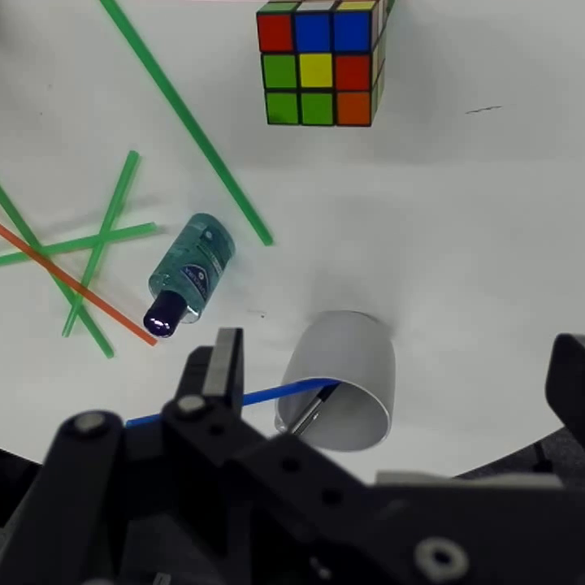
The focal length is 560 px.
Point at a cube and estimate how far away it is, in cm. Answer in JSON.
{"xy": [318, 70], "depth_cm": 26.2}
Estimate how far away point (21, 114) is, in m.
0.450
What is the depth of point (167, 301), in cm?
40.8
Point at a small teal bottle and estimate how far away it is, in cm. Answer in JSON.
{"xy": [193, 264], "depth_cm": 42.9}
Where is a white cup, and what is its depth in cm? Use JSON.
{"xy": [344, 349], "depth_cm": 44.5}
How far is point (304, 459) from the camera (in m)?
0.093
